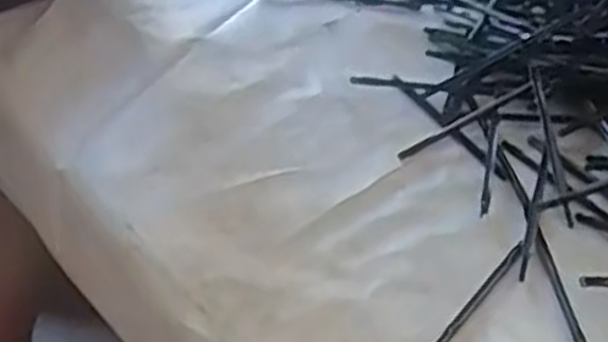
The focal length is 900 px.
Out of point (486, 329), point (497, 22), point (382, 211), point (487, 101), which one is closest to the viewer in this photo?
point (486, 329)

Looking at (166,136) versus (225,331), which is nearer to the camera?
(225,331)

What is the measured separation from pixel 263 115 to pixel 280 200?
87 mm

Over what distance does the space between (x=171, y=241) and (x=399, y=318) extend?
0.14m

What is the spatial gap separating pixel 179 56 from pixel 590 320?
36.8 cm

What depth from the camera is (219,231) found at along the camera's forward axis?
54.5cm

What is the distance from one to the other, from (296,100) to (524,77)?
0.520ft

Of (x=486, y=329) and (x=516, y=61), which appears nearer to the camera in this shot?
(x=486, y=329)

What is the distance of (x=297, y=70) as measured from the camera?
0.67m

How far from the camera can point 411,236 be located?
0.54 m

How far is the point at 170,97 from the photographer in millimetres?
645

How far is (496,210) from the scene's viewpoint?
0.54m

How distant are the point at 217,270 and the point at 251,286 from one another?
0.077 feet

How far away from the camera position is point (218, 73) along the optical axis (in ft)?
2.18

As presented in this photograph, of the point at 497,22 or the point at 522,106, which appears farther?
the point at 497,22

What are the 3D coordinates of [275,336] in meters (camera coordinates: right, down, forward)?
(-0.015, 0.088, 0.482)

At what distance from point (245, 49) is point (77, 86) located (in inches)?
5.03

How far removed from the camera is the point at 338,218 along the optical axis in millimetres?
554

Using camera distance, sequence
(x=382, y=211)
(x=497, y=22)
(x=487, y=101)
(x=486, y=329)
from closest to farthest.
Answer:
(x=486, y=329), (x=382, y=211), (x=487, y=101), (x=497, y=22)

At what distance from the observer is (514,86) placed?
0.61m

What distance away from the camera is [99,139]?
2.042ft

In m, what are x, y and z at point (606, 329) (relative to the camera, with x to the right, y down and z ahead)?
(0.157, 0.082, 0.466)

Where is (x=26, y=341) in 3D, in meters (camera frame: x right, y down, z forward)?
(-0.330, 0.203, 1.080)
